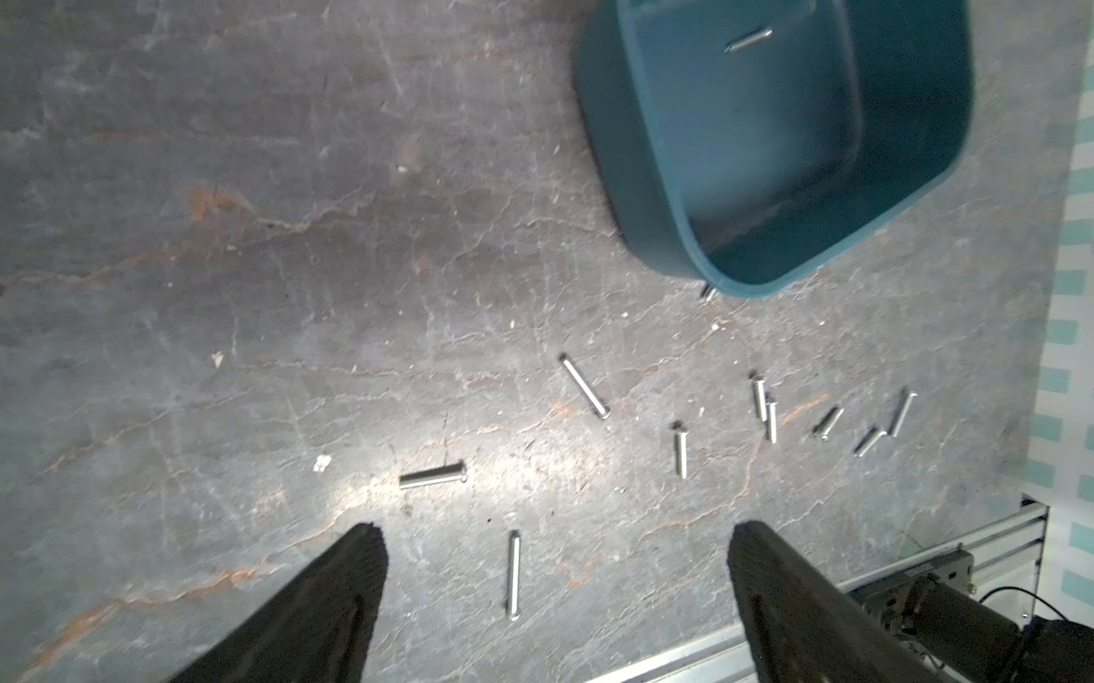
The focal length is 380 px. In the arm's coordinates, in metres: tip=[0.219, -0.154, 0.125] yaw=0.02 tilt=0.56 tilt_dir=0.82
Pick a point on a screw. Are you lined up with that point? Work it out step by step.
Screw: pixel (875, 435)
Spot straight below the gripper: (466, 422)
Offset right in the picture: about 0.348 m
Offset up in the picture: about -0.053 m
Picture right, in the arm's axes = (cos(yaw), sin(yaw)) = (cos(0.02), sin(0.02)) = (1.000, 0.020)
Picture up, in the arm's axes = (-sin(yaw), cos(yaw)) = (-0.020, 1.000)
Move = offset right * picture right + offset up * picture up = 0.348 * (1.000, 0.020) + (-0.053) * (-0.020, 1.000) = (0.349, -0.046) m
New position = tip + move = (0.219, -0.154) + (0.349, -0.046) = (0.568, -0.200) m
Distance to move = sqrt(0.349^2 + (-0.046)^2) = 0.352 m
Lined up (within 0.02 m)? 0.352 >= 0.02, so no
